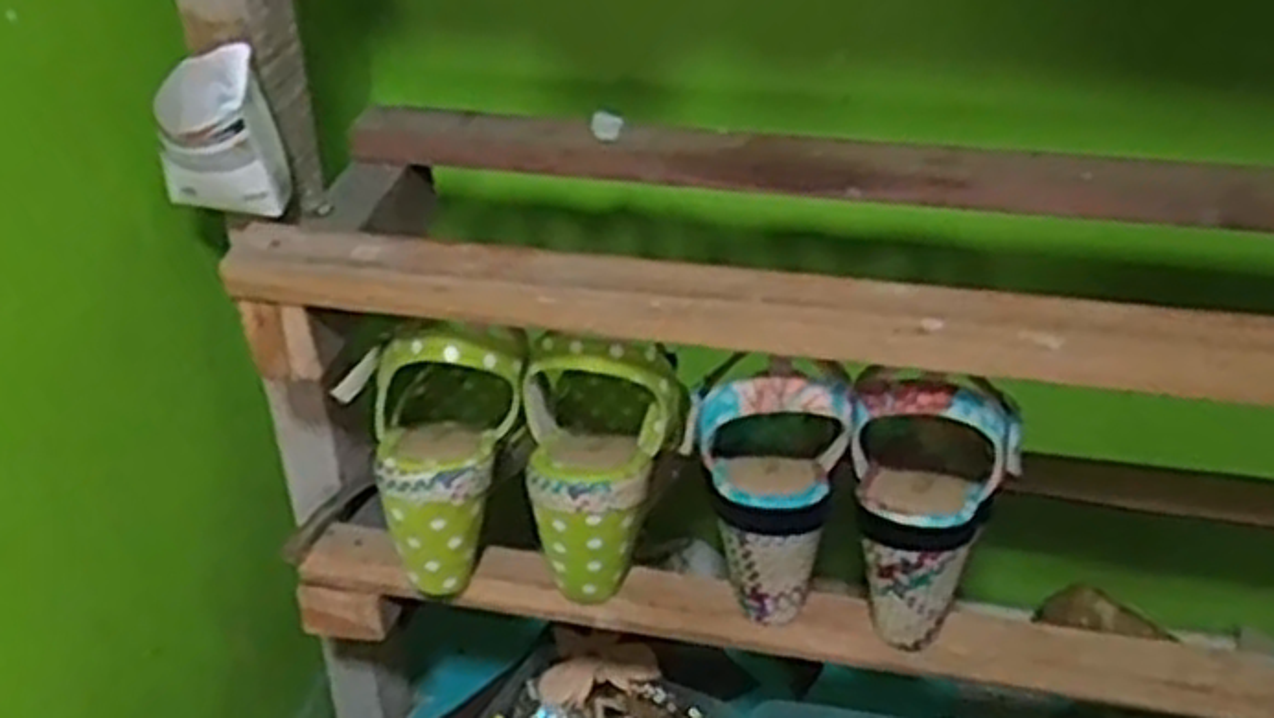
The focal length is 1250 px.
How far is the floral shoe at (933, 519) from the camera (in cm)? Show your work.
Edge pixels: (917, 369), (917, 651)
Physical size across the view ≈ 14.0 cm
Apparent size = 651 - 369 = 282 px
Distance from the camera = focal length × physical size / apparent size = 1250 × 14.0 / 282 = 62.1 cm
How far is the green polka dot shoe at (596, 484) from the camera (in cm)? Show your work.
Edge pixels: (600, 338), (600, 603)
Physical size across the view ≈ 14.0 cm
Apparent size = 603 - 338 = 265 px
Distance from the camera = focal length × physical size / apparent size = 1250 × 14.0 / 265 = 66.0 cm
